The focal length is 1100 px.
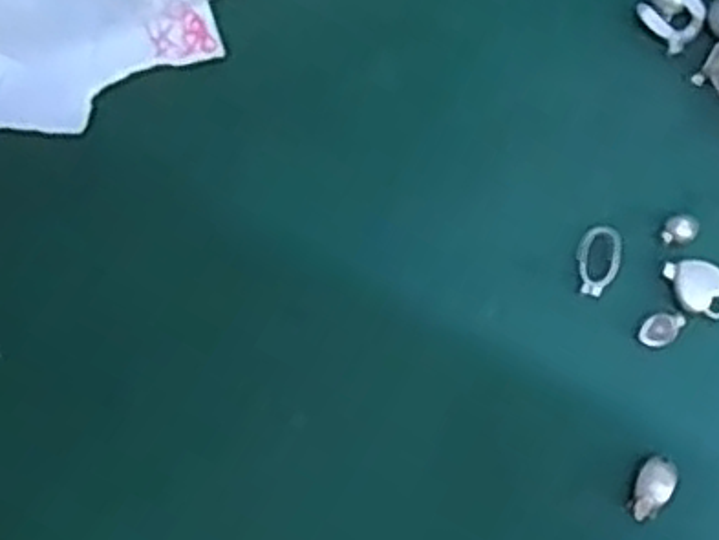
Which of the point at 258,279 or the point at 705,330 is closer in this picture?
the point at 705,330

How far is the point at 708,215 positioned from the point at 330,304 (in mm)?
98

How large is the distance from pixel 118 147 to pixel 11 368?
0.060 m

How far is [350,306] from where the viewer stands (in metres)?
0.282

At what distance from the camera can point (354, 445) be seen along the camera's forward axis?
0.274 meters

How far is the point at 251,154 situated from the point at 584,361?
0.100 metres

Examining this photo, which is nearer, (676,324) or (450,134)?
(676,324)

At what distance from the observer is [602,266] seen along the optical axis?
0.268 m

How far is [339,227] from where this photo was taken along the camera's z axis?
0.941 feet

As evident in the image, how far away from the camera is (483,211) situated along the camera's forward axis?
280 mm

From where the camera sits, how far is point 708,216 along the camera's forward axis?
266 millimetres

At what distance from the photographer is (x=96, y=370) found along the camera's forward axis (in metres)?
0.287

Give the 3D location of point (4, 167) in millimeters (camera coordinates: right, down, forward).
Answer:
(-86, -26, 300)

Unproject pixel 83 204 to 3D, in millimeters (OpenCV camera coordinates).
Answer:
(-67, -17, 296)

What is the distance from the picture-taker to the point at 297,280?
28.6 cm

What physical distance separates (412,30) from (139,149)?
75 millimetres

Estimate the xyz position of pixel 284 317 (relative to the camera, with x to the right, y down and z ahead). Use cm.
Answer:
(-1.8, 1.2, 28.5)

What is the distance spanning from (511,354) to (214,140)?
3.69 inches

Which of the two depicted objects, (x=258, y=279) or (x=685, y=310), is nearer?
(x=685, y=310)

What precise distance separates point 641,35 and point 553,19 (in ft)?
0.077

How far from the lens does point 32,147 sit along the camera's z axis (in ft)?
0.983
